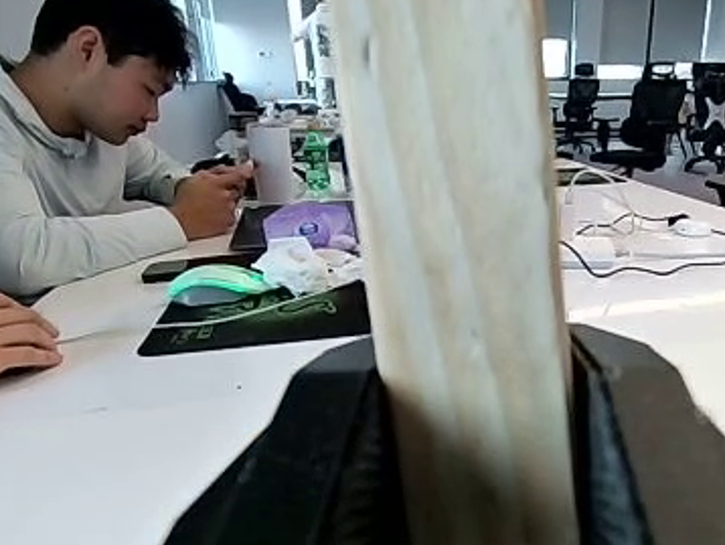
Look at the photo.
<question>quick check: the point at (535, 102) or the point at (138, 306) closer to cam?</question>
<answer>the point at (535, 102)</answer>
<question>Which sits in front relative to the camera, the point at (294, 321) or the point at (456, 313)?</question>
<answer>the point at (456, 313)</answer>
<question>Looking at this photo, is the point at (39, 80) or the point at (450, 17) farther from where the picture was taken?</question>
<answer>the point at (39, 80)</answer>
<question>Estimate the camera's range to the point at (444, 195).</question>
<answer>around 2.7 inches</answer>
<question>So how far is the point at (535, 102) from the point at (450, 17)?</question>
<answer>around 0.5 inches</answer>
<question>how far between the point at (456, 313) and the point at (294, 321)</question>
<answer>around 25.1 inches</answer>
